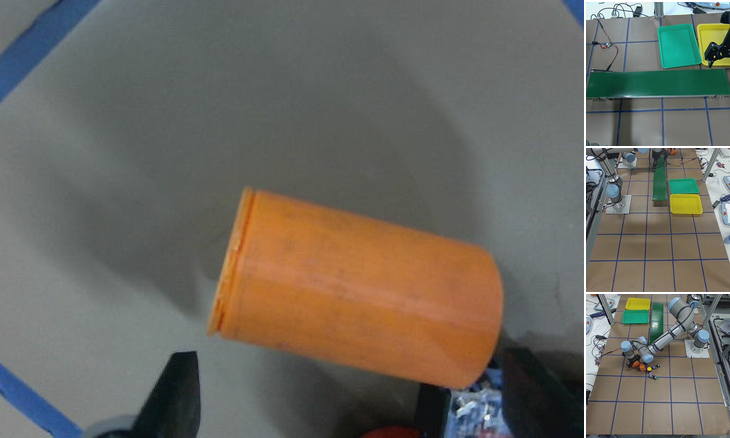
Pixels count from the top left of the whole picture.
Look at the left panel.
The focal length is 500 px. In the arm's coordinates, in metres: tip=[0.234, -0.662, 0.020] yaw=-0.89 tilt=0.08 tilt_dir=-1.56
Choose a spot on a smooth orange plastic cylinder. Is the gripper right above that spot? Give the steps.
Smooth orange plastic cylinder: pixel (360, 288)
Where the gripper would land: (346, 361)
Error right in the picture ≈ 0.002 m
Error up in the picture ≈ 0.032 m
Picture right, in the arm's axes = (cos(yaw), sin(yaw)) = (cos(-0.89), sin(-0.89)) = (0.629, -0.777)
Picture up, in the arm's axes = (-sin(yaw), cos(yaw)) = (0.777, 0.629)
Move = error right · picture right + error up · picture up = 0.002 · (0.629, -0.777) + 0.032 · (0.777, 0.629) = (0.026, 0.019) m
Target = tip + move = (0.234, -0.662) + (0.026, 0.019) = (0.260, -0.643) m
Length of the move = √(0.026² + 0.019²) = 0.032 m
Lined up (within 0.02 m)? 0.032 ≥ 0.02, so no
